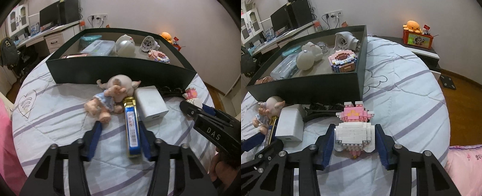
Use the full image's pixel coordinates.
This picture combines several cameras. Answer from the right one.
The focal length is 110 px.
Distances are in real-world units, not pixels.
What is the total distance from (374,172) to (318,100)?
11.7 centimetres

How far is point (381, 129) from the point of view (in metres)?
0.101

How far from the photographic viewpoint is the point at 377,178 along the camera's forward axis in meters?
0.083

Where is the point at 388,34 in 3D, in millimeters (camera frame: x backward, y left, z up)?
(-1128, -351, 794)

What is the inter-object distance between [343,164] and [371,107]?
0.263ft

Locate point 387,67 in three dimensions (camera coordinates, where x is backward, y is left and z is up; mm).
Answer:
(-191, -49, 57)

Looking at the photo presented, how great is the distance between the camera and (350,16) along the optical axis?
1.023 meters

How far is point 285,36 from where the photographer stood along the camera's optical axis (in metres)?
0.780

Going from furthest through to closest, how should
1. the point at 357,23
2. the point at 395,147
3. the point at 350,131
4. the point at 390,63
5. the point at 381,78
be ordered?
the point at 357,23
the point at 390,63
the point at 381,78
the point at 350,131
the point at 395,147

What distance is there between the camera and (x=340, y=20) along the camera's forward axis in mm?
1074

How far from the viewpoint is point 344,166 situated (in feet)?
0.309

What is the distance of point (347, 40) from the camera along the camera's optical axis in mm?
228

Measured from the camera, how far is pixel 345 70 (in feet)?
0.600

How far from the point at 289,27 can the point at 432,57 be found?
6.285 ft

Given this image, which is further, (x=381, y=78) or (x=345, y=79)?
(x=381, y=78)

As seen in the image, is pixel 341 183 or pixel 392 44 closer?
pixel 341 183
